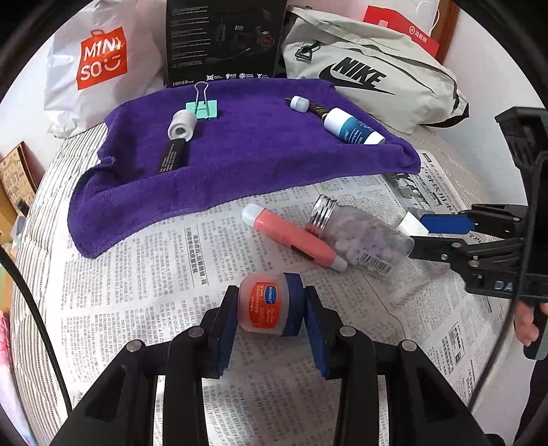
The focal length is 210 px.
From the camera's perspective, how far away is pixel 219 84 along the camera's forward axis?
24.7 centimetres

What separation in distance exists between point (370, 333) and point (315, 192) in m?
0.13

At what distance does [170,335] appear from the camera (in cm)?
11.2

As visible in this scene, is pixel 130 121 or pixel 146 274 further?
pixel 130 121

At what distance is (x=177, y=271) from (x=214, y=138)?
0.510 ft

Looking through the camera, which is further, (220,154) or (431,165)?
(431,165)

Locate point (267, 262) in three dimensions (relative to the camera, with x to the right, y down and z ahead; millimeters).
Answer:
(-3, 18, 151)

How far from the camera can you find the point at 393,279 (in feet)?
0.50

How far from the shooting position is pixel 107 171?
0.436ft

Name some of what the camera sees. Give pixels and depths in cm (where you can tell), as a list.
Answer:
- purple towel [246,151]
- newspaper [144,308]: 11.9 cm

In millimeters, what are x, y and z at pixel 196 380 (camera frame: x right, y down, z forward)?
(-25, 47, 54)

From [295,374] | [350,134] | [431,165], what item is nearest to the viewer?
[295,374]

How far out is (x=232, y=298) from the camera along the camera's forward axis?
106mm

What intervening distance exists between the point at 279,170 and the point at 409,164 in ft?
0.63

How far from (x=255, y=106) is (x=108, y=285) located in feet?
0.95

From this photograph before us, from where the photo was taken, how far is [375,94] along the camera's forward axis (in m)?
0.29

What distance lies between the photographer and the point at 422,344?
12.0cm

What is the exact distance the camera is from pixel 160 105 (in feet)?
0.74
